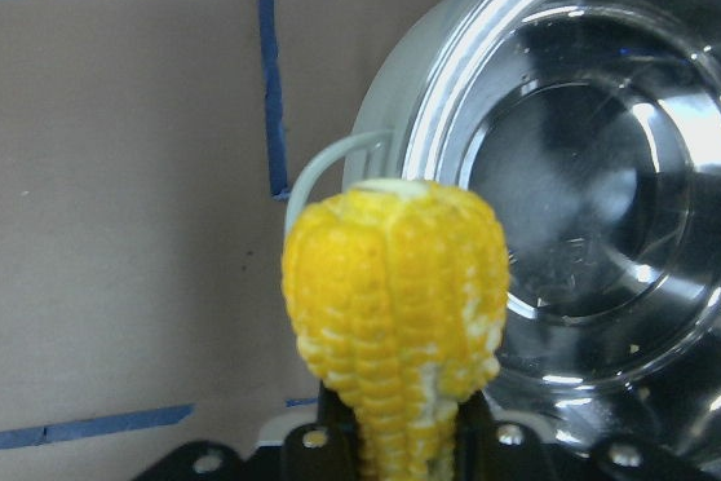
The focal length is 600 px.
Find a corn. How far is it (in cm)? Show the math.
Pixel: (397, 277)
Opposite edges: (295, 330), (500, 330)
Size in the image = 500 - 295 = 205 px
Actual size ≈ 4.6 cm
Distance = focal length · actual size / size in the image = 600 · 4.6 / 205 = 13.5 cm
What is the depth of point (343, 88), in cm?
34.2
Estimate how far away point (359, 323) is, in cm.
12.5
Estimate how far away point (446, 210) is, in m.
0.13
